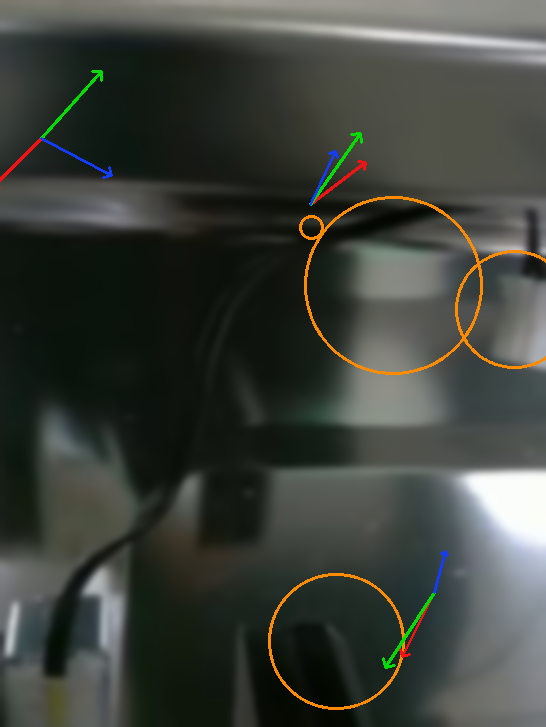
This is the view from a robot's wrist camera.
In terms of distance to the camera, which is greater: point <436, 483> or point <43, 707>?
Point <436, 483>, it's more distant.
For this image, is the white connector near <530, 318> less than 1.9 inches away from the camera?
No.
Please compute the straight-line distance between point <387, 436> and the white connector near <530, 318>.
Somewhere around 0.8 inches.
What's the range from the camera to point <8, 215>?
3.6 inches or so.
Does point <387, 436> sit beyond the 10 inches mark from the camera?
No.
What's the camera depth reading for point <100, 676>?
It's 4.0 inches away.
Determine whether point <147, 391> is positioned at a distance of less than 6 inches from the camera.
Yes.
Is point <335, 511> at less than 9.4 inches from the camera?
Yes.
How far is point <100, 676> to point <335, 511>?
About 1.3 inches, straight-line.
